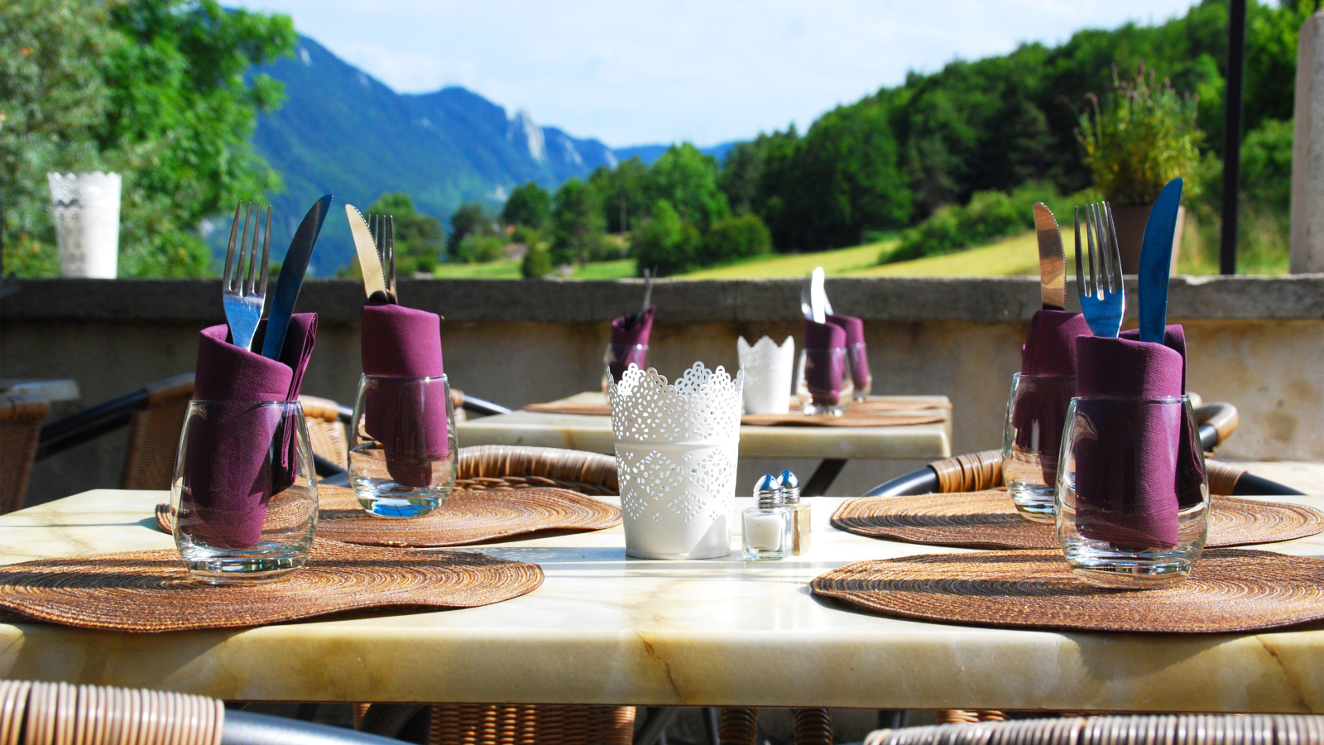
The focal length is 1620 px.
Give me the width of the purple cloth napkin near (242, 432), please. 6.2 cm, roughly.
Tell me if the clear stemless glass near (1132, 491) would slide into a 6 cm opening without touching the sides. nope
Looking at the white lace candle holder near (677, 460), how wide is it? About 8.0 cm across.
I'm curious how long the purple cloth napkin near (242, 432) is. That's around 13.8 cm.
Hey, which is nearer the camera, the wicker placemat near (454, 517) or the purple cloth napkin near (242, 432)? Should be the purple cloth napkin.
